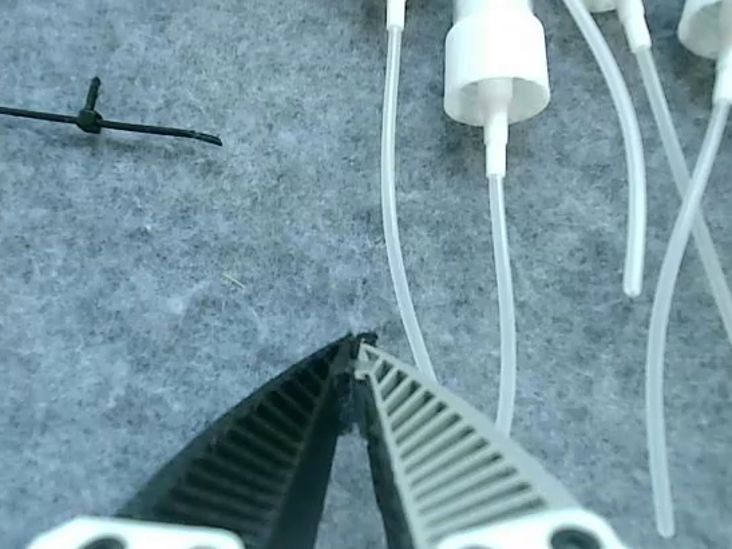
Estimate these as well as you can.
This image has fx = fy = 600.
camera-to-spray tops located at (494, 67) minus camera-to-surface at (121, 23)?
-0.033 metres.
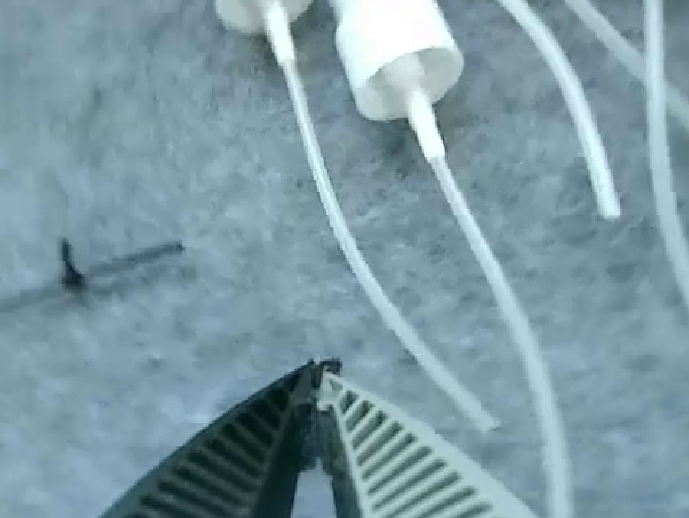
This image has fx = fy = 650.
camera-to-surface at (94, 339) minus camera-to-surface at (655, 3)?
0.039 metres.
